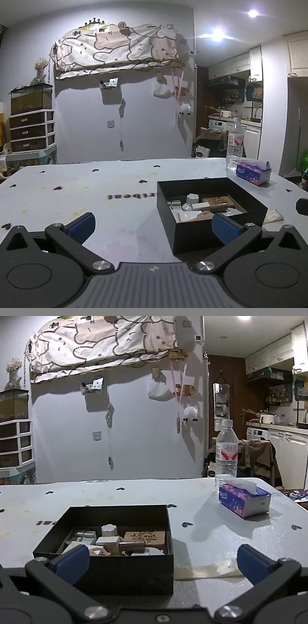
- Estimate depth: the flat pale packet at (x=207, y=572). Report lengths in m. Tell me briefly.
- Roughly 0.3 metres.
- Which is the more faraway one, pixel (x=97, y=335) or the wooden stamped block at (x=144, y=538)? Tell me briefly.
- The more distant is pixel (x=97, y=335).
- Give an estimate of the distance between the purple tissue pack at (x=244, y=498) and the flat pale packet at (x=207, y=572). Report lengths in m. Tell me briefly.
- It comes to 0.2 metres.
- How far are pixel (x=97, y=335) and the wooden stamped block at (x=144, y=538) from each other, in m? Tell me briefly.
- It's about 1.3 metres.
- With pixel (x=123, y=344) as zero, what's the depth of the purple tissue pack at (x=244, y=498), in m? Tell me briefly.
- Approximately -0.7 metres.
